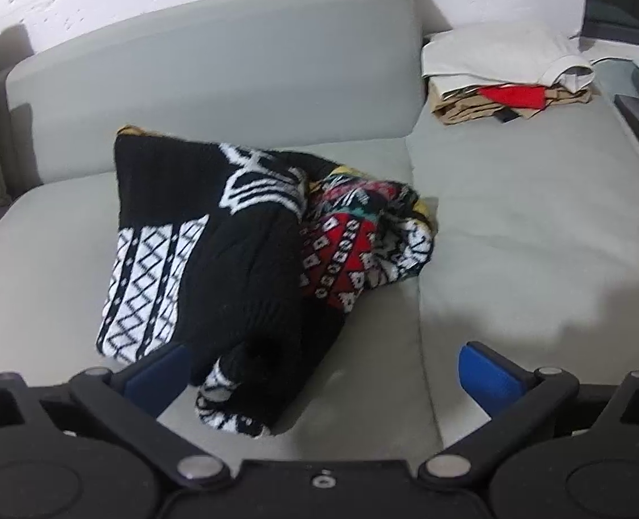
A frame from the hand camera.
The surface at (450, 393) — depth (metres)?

0.326 m

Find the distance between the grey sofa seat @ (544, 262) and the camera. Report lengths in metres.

0.351 m

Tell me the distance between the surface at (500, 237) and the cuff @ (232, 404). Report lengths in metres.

0.292 m

